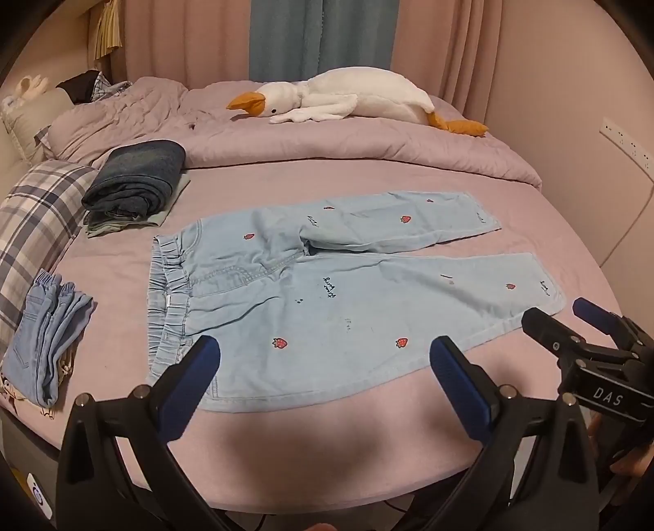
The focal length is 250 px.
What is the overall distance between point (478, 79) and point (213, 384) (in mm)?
1876

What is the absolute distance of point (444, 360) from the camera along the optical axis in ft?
0.32

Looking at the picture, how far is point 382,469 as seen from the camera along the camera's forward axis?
18.7cm

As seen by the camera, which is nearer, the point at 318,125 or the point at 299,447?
the point at 299,447

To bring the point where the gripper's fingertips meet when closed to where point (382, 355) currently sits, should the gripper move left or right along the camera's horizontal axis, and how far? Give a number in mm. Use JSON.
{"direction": "right", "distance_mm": 63}

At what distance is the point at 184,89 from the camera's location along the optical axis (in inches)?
33.45

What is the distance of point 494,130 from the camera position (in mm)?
1189

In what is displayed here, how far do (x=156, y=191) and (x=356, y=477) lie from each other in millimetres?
545

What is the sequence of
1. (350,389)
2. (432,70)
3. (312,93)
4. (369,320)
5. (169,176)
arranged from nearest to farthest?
1. (350,389)
2. (369,320)
3. (169,176)
4. (312,93)
5. (432,70)

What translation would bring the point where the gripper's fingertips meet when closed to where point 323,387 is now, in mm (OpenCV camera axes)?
(-6, 95, 117)

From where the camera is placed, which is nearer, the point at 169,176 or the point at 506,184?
the point at 169,176

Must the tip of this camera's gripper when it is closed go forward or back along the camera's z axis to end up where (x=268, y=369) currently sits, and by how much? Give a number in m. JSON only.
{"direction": "forward", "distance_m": 0.124}

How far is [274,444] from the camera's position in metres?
0.20

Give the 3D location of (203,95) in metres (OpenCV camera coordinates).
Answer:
(-0.561, -0.762, 0.817)

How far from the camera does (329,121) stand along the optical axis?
62.0cm

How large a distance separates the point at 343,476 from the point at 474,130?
3.405 ft

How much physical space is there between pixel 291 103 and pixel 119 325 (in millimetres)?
811

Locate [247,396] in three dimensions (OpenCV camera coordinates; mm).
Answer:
(-88, 139, 231)

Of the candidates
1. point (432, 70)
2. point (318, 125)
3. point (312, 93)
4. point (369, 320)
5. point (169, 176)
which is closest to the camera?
point (369, 320)

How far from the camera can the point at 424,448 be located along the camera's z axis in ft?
0.66

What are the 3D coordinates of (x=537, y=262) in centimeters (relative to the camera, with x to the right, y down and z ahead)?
(45.3, -0.9, 40.3)

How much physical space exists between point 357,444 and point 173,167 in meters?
0.59

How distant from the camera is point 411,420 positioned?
0.734 ft

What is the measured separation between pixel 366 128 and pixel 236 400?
67.8 centimetres

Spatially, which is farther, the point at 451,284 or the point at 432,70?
the point at 432,70

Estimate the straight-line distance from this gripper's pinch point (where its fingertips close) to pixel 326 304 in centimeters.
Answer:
18.5

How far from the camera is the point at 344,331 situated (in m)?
0.29
